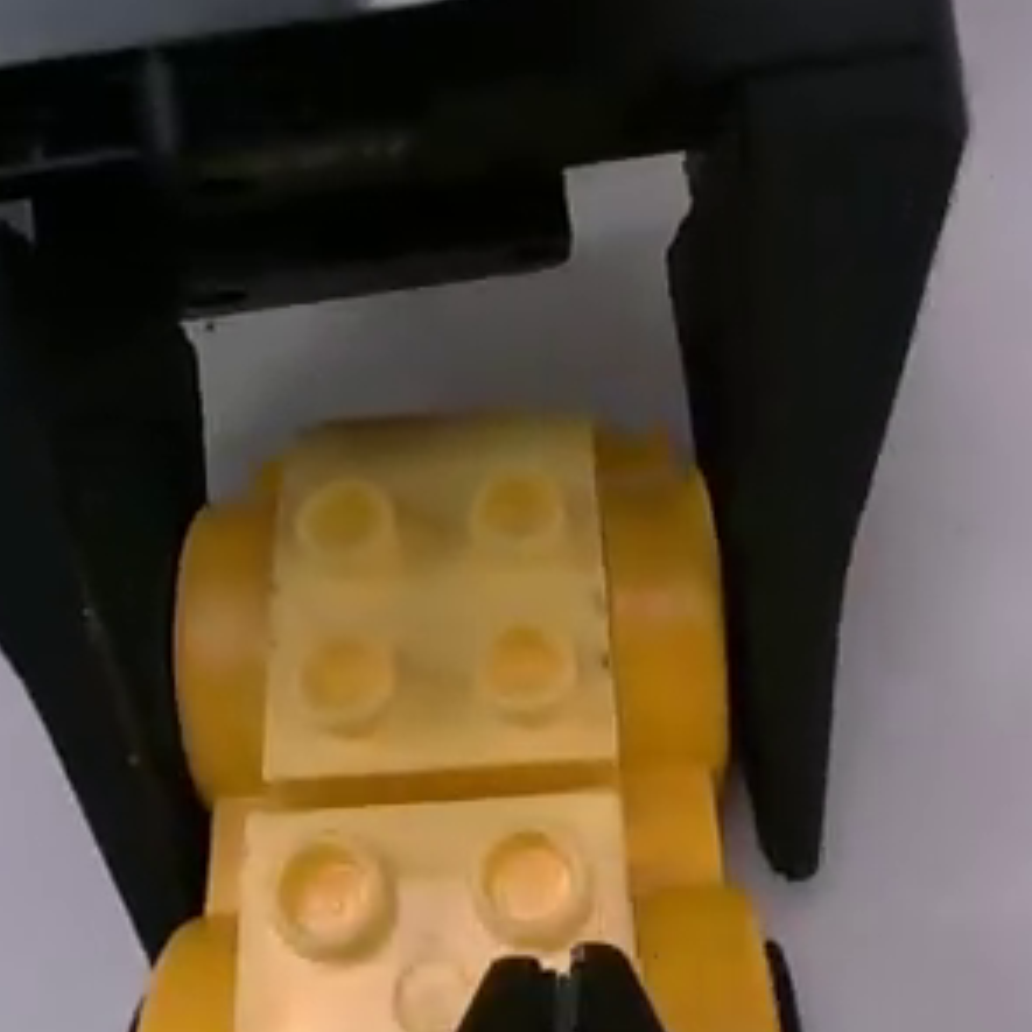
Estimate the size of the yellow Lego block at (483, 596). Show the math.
Actual size ≈ 3.0 cm
Edge pixels: (270, 606), (605, 591)
Size in pixels = √((605 - 270)² + (606 - 591)²) = 335 px
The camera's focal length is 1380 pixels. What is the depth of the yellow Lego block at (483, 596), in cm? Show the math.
Depth = focal length × actual size / size in pixels = 1380 × 3.0 / 335 = 12.4 cm
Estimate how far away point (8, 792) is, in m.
0.17
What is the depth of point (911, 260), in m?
0.11
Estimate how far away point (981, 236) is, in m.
0.20
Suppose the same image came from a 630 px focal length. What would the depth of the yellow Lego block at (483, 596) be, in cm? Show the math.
Depth = focal length × actual size / size in pixels = 630 × 3.0 / 335 = 5.6 cm
